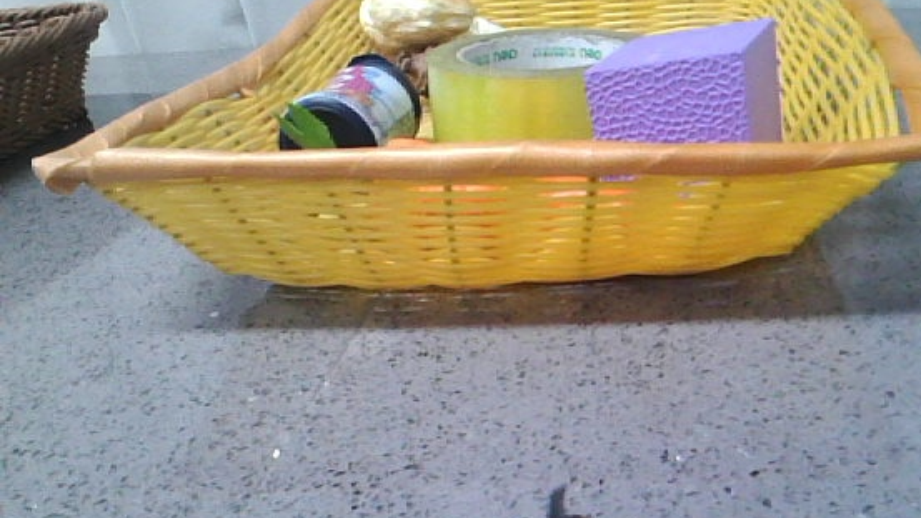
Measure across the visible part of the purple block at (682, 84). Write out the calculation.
Real size ~ 7.2 cm
Endpoints: (588, 91), (776, 79)
Size in pixels = sqrt((776 - 588)**2 + (91 - 79)**2) = 188 px
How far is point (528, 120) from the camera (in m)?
0.354
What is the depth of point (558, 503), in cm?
19.9
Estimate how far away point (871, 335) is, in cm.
26.5
